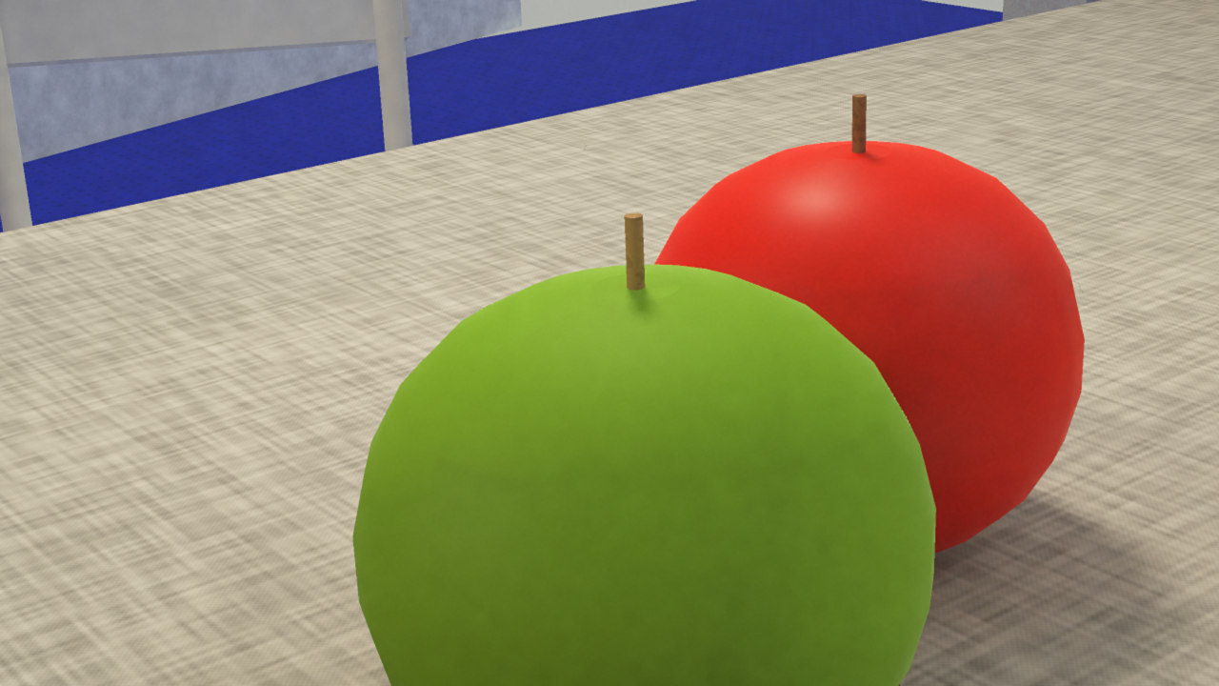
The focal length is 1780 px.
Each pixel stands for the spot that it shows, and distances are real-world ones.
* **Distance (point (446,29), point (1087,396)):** 509.8 cm
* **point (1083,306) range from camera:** 46.2 cm
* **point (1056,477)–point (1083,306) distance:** 10.8 cm
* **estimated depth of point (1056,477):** 36.5 cm
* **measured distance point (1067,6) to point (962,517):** 125.3 cm
